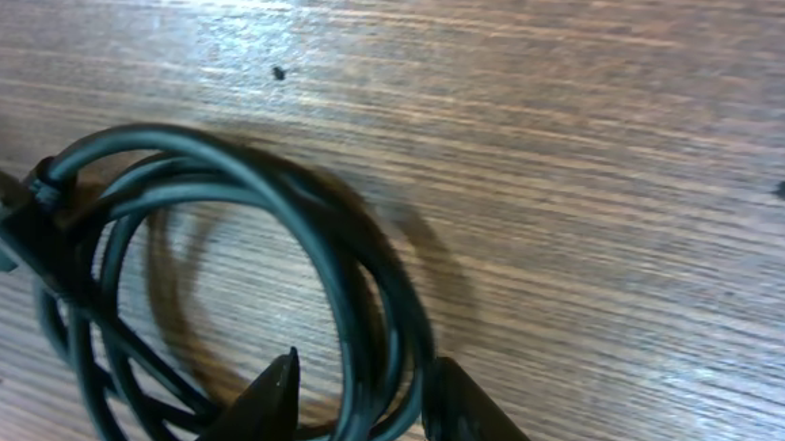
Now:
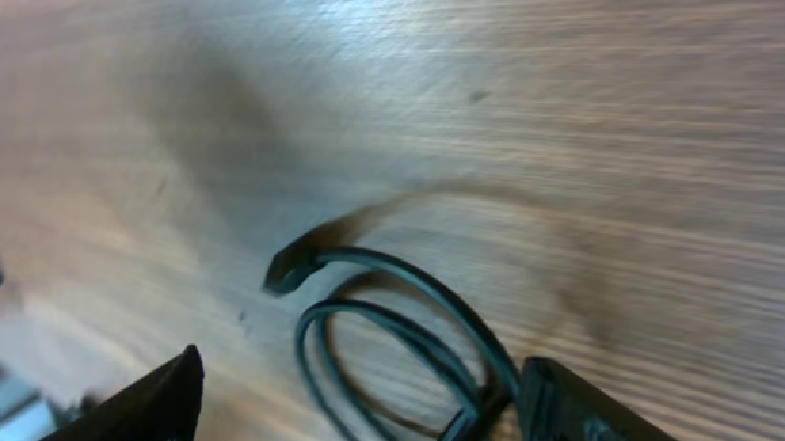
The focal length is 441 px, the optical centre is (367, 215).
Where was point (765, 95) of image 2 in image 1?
[619, 104]
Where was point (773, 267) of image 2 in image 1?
[618, 319]
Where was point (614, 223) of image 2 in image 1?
[447, 256]
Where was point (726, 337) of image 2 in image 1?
[565, 400]
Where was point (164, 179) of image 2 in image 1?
out of view
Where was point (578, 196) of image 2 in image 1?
[405, 218]
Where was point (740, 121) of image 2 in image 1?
[592, 134]
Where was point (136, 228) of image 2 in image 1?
out of view
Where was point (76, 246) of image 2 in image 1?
out of view
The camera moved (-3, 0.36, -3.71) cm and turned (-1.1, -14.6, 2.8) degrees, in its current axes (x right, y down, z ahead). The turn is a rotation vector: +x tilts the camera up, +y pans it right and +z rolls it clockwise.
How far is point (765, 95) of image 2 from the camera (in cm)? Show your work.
Same point in image 1: (619, 104)
Lens distortion: small
Without the rotation = (619, 104) rotated by (1.1, 14.6, -2.8) degrees = (792, 52)
Disparity in y = 52 − 95 = -43 px
Pixels from centre = 52 − 215 = -163 px
Depth = (focal length × move down − pixels from centre × move ahead) / disparity = (441 × 0.36 − (-163) × (-3.71)) / (-43) = (158.76 − 604.73) / (-43) = -445.97 / (-43) = 10.4 cm
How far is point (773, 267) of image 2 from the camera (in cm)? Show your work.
Same point in image 1: (618, 319)
Lens distortion: small
Without the rotation = (618, 319) rotated by (1.1, 14.6, -2.8) degrees = (801, 313)
Disparity in y = 313 − 267 = 46 px
Pixels from centre = 313 − 215 = 98 px
Depth = (focal length × move down − pixels from centre × move ahead) / disparity = (441 × 0.36 − 98 × (-3.71)) / 46 = (158.76 − (-363.58)) / 46 = 522.34 / 46 = 11.4 cm
